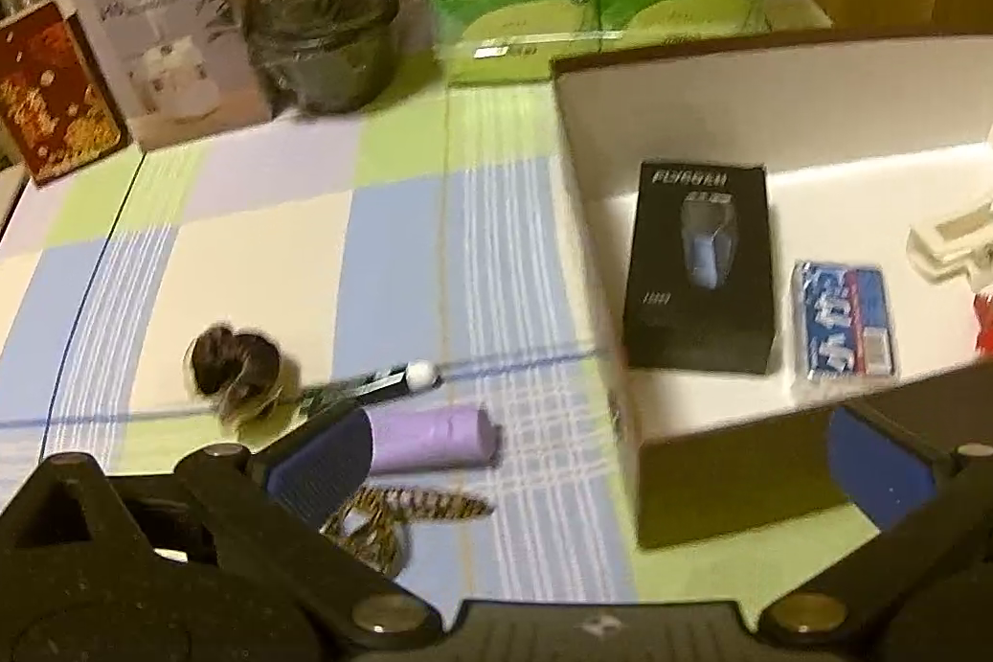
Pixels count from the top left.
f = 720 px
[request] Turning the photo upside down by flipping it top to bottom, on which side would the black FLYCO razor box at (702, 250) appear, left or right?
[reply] Right
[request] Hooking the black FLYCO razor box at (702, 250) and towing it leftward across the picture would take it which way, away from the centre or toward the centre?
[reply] Toward the centre
